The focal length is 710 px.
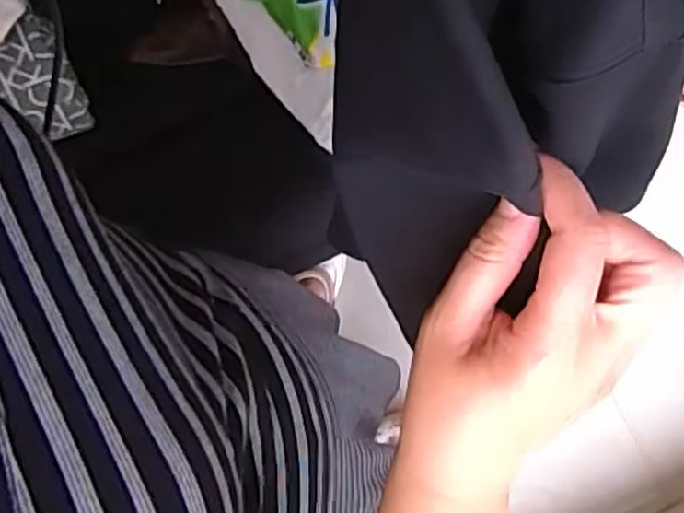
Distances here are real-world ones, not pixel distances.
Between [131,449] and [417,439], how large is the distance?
101mm

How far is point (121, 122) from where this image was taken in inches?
45.74

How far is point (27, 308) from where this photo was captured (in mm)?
248

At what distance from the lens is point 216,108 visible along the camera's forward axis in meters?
1.13

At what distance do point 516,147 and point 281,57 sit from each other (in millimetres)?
682

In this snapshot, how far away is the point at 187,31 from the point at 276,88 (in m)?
0.40

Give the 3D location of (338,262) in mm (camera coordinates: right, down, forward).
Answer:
(5, 12, 1440)

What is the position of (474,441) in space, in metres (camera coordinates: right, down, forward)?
(0.051, 0.070, 0.261)

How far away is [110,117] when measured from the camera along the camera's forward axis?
3.816ft

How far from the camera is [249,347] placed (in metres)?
0.44

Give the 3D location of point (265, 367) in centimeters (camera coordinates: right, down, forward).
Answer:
(-4.1, 6.6, 43.9)

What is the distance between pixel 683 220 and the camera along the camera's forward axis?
55.90 inches

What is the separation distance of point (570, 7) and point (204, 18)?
1063mm

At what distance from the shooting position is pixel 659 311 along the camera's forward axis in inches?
55.89

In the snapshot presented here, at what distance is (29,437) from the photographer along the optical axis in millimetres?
226

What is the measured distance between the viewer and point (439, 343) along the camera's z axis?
0.871 feet
